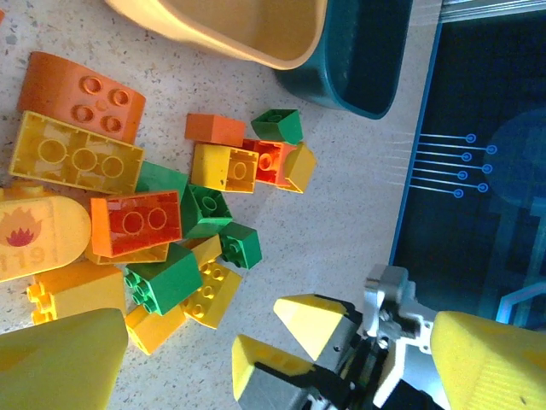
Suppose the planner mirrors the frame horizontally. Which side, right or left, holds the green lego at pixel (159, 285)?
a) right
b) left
a
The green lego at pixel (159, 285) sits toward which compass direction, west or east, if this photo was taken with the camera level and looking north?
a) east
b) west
b
